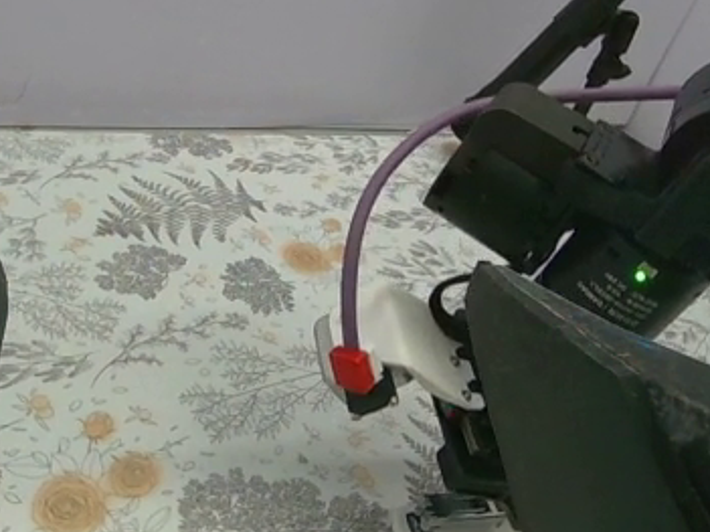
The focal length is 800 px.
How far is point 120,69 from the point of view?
706 mm

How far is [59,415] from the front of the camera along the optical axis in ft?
1.540

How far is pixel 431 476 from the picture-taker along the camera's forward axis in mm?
533

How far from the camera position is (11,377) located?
0.477 meters

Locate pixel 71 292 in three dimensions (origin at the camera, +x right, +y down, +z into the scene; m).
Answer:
(-0.200, 0.019, 0.545)

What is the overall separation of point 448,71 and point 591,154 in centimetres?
56.5

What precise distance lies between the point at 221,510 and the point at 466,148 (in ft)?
0.824

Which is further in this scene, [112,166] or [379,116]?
[379,116]

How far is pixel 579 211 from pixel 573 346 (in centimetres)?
25.0

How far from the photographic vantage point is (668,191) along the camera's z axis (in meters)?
0.317

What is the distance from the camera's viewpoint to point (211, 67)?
747 millimetres

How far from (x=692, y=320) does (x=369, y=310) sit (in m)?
0.477

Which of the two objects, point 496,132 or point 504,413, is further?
point 496,132

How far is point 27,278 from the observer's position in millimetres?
541

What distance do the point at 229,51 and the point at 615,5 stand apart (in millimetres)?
364

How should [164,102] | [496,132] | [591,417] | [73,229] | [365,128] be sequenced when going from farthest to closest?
1. [365,128]
2. [164,102]
3. [73,229]
4. [496,132]
5. [591,417]

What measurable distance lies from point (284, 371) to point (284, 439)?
0.057 meters

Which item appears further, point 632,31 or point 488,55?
point 488,55

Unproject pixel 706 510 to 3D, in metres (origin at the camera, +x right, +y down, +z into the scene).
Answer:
(0.033, 0.023, 0.082)

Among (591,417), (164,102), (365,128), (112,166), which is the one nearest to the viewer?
(591,417)

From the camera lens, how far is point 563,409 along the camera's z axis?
11.5cm

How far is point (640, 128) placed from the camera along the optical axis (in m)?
1.052

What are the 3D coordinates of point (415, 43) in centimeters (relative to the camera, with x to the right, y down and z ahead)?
(6.4, -23.5, 83.4)
